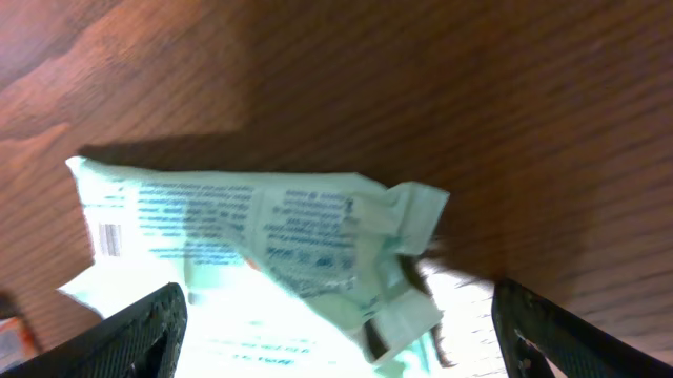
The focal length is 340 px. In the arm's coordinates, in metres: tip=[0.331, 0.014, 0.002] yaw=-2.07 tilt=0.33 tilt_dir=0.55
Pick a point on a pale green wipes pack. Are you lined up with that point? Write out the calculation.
Pale green wipes pack: pixel (319, 229)
Spot straight below the gripper: (332, 312)
Offset right in the picture ~ -0.003 m
Offset up in the picture ~ 0.026 m
Picture right, in the arm's axes = (cos(yaw), sin(yaw)) = (cos(-2.07), sin(-2.07)) = (-0.479, -0.878)
Picture up, in the arm's axes = (-sin(yaw), cos(yaw)) = (0.878, -0.479)
Move = offset right * picture right + offset up * picture up = -0.003 * (-0.479, -0.878) + 0.026 * (0.878, -0.479) = (0.024, -0.010) m
Goal = tip + move = (0.331, 0.014) + (0.024, -0.010) = (0.355, 0.004) m
Length of the move = sqrt(0.024**2 + (-0.010)**2) = 0.026 m
Lined up (within 0.02 m)? 0.026 >= 0.02, so no
